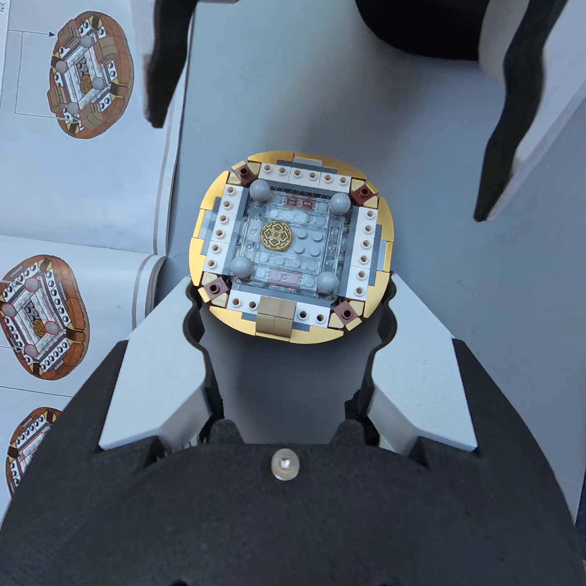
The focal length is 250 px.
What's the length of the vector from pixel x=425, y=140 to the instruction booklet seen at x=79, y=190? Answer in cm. 20.9
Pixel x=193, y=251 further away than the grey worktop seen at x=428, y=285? nope
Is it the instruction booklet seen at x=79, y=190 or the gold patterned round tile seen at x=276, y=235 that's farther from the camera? instruction booklet
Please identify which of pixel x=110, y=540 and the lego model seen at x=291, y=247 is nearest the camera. pixel x=110, y=540
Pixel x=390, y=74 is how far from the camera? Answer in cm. 14.5
